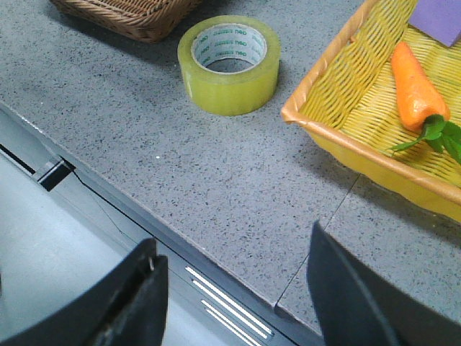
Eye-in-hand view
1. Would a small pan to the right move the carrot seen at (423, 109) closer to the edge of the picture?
no
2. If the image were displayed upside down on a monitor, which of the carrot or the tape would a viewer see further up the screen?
the carrot
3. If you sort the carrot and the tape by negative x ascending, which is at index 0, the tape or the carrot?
the carrot
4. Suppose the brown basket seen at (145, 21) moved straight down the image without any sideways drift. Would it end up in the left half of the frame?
yes
